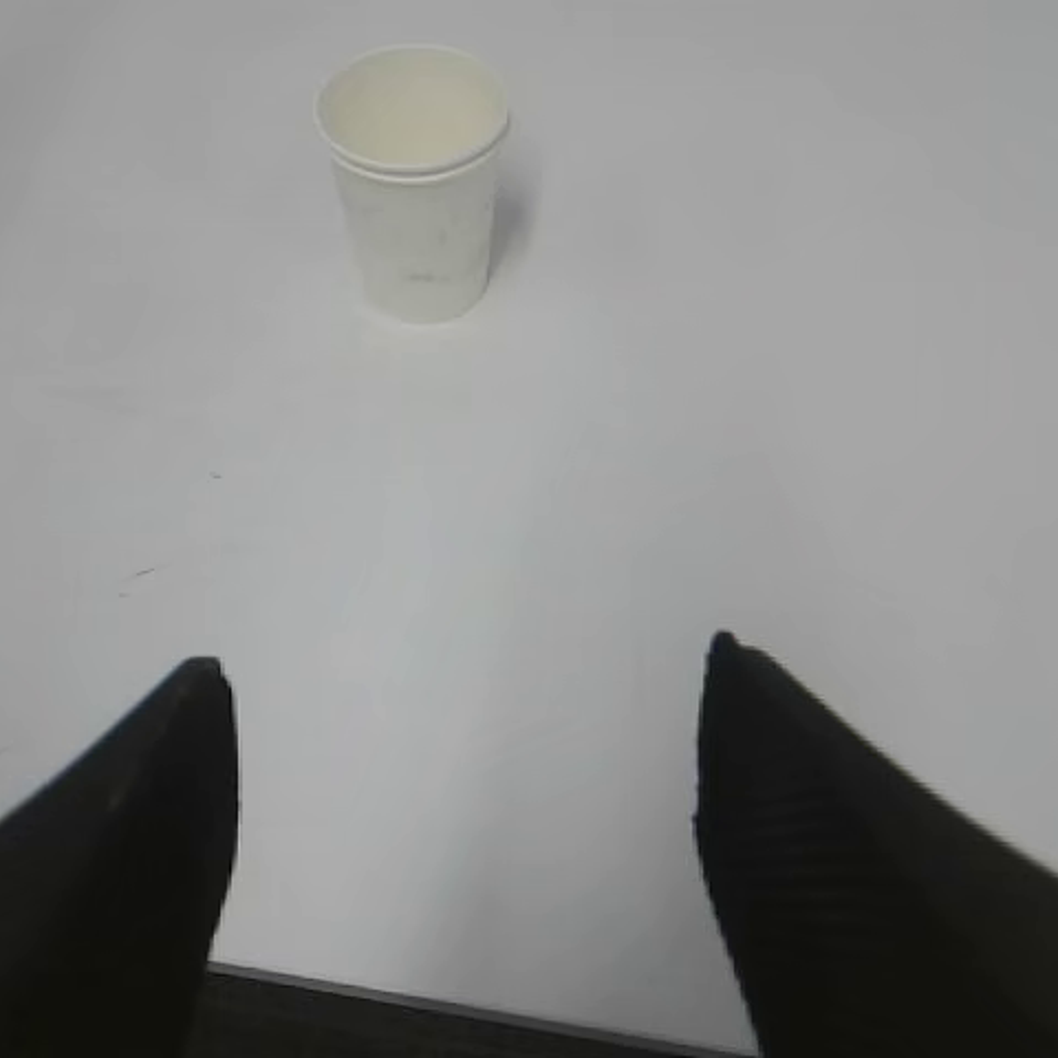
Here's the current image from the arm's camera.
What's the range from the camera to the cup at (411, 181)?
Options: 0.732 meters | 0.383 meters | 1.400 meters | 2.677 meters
0.383 meters
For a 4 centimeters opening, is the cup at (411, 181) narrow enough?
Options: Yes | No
No
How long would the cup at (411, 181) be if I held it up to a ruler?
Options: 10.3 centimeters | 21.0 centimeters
10.3 centimeters
